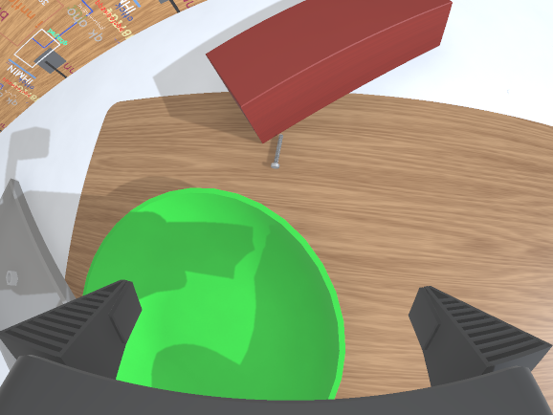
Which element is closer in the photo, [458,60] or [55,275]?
[458,60]

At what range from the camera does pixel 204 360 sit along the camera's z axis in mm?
174

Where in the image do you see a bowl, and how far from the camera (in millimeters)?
[223, 299], 181 millimeters

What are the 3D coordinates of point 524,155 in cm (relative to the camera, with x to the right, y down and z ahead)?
(18.1, -3.8, 16.1)

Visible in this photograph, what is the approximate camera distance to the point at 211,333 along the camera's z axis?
0.581ft

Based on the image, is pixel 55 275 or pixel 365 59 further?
pixel 55 275

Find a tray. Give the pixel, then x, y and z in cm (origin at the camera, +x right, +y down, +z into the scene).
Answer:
[20, 258], at (-28.1, 5.6, 23.7)

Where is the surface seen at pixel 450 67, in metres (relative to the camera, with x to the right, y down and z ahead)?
(0.138, -0.111, 0.189)

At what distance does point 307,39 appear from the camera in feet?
0.526

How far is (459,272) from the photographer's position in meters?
0.157

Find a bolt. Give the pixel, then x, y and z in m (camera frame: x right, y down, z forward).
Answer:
(277, 152), at (0.001, -0.037, 0.197)

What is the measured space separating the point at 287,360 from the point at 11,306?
316 millimetres

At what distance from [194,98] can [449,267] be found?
22.6 centimetres

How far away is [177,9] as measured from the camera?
0.432 meters

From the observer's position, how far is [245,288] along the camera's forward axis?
0.180m

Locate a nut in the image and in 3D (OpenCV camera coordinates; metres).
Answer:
(11, 277), at (-0.286, 0.076, 0.224)

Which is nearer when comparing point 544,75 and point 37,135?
point 544,75

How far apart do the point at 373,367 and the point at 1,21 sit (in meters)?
0.700

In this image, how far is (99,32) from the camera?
0.417 meters

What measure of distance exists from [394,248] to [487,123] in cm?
11.9

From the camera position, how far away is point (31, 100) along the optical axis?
0.489 m

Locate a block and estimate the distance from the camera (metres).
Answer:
(327,49), 0.156 metres
